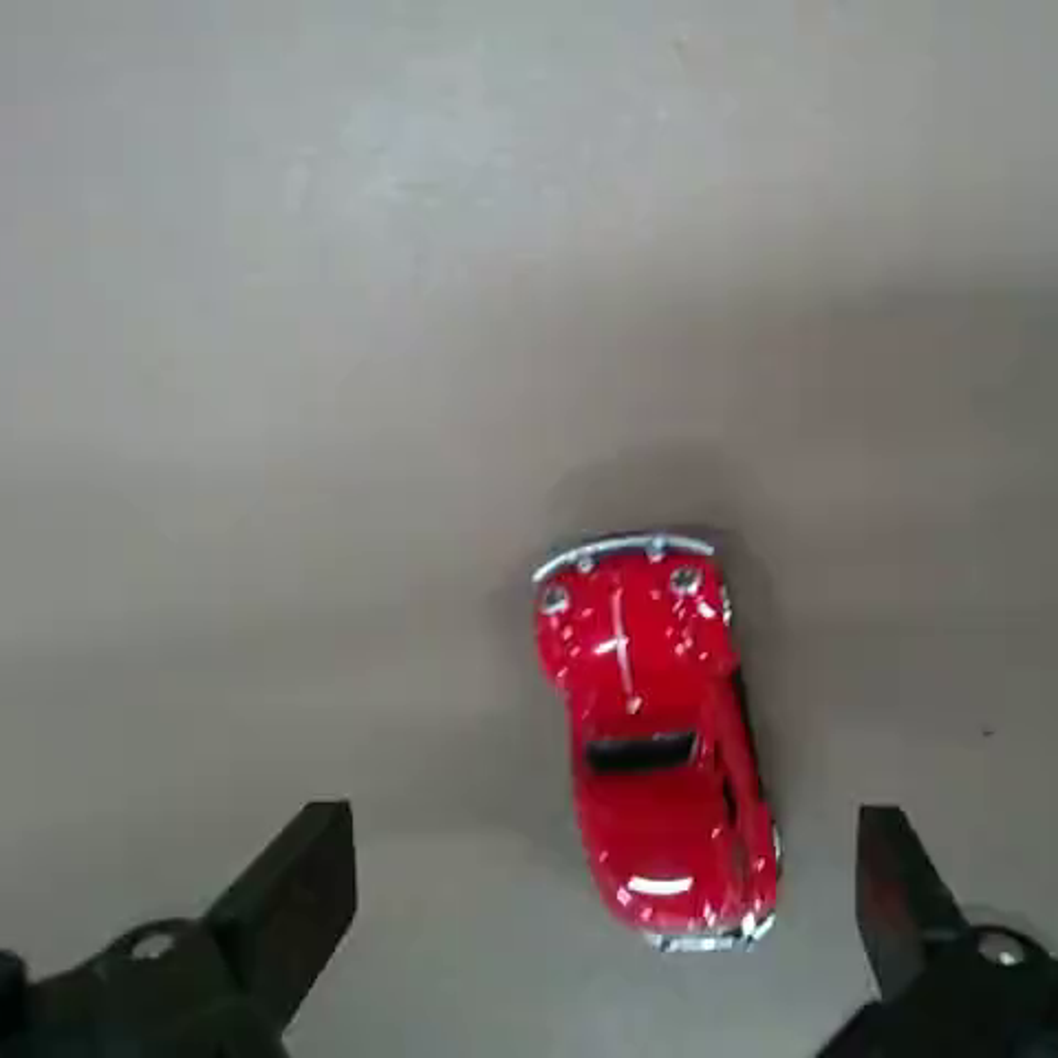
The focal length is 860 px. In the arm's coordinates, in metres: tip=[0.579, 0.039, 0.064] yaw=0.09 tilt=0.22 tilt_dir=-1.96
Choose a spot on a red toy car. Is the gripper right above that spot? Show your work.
Red toy car: at (631, 607)
Spot straight below the gripper: (639, 711)
Error right in the image ≈ -0.002 m
Error up in the image ≈ 0.022 m
Image right, in the arm's axes = (cos(yaw), sin(yaw)) = (cos(0.09), sin(0.09)) = (0.996, 0.090)
Image up, in the arm's axes = (-sin(yaw), cos(yaw)) = (-0.090, 0.996)
Move = error right * image right + error up * image up = -0.002 * (0.996, 0.090) + 0.022 * (-0.090, 0.996) = (-0.004, 0.022) m
Goal = tip + move = (0.579, 0.039) + (-0.004, 0.022) = (0.575, 0.061) m
Distance to move = sqrt((-0.004)^2 + 0.022^2) = 0.022 m
Lined up (within 0.02 m)? 0.022 >= 0.02, so no
